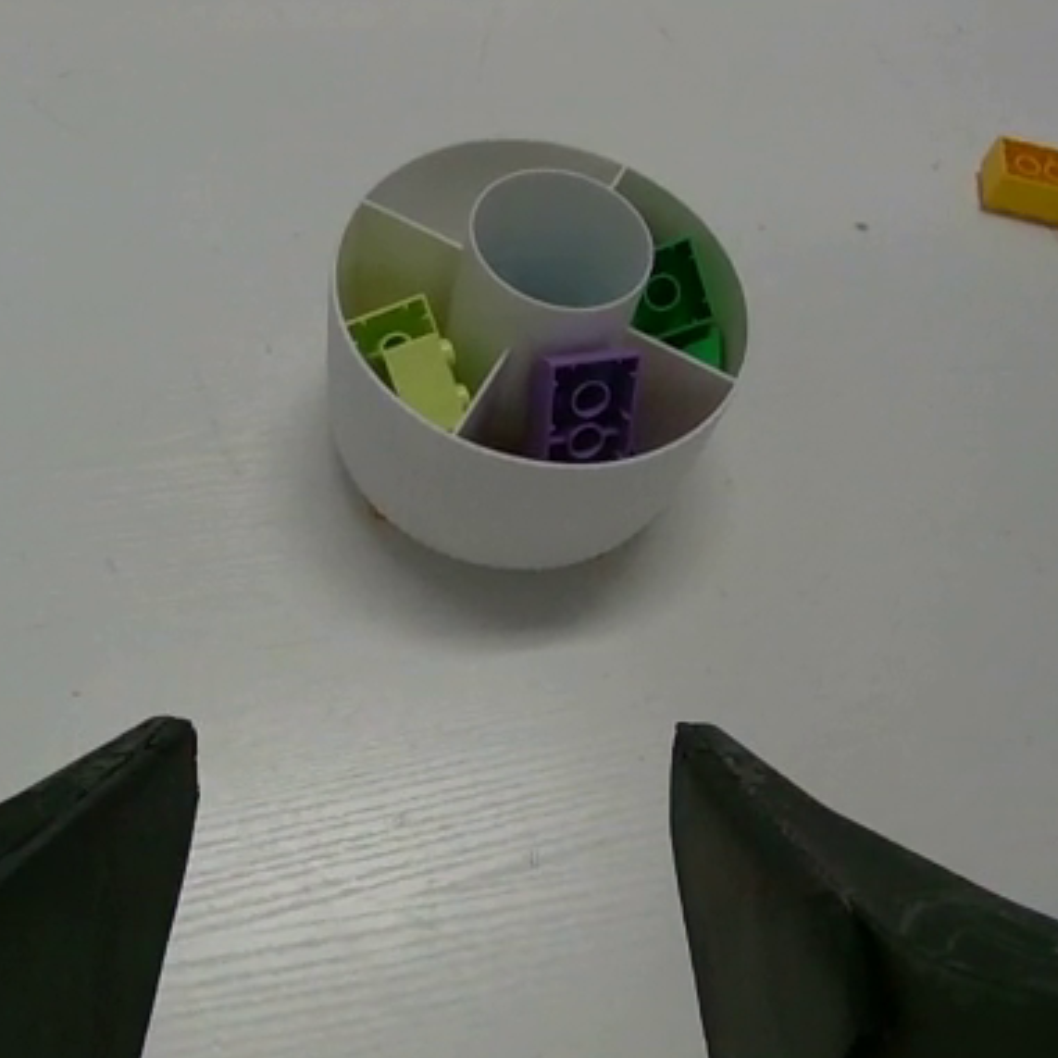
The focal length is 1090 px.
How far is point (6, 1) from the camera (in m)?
0.535
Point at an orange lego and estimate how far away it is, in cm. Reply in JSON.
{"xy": [1028, 179], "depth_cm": 56.0}
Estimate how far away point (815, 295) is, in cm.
52.8
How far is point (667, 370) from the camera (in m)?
0.378
